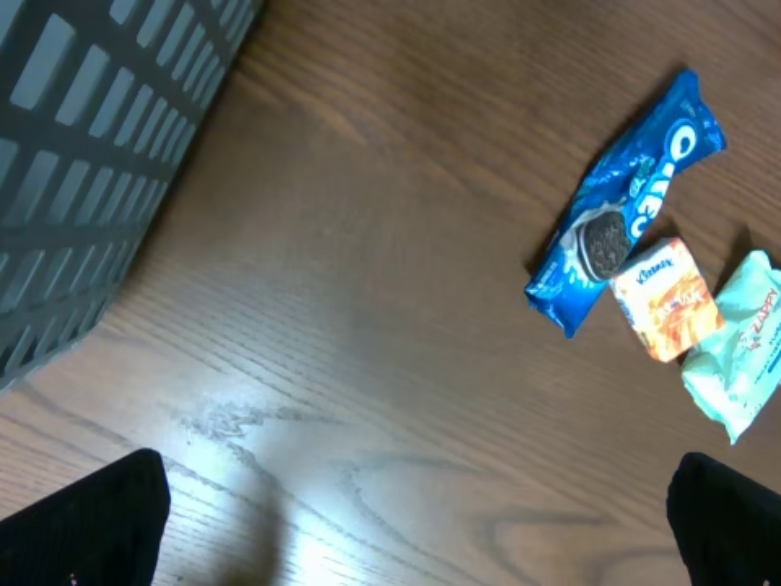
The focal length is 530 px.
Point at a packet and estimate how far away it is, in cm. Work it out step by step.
Location: (677, 135)
Opposite edges: (537, 308), (703, 103)
Apparent span = sqrt((703 - 537)**2 + (308 - 103)**2) = 264 px
Real span ~ 17.4 cm
Depth = focal length * real span / apparent span = 530 * 17.4 / 264 = 34.9 cm
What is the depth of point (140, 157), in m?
0.253
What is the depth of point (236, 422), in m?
0.364
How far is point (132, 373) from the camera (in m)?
0.353
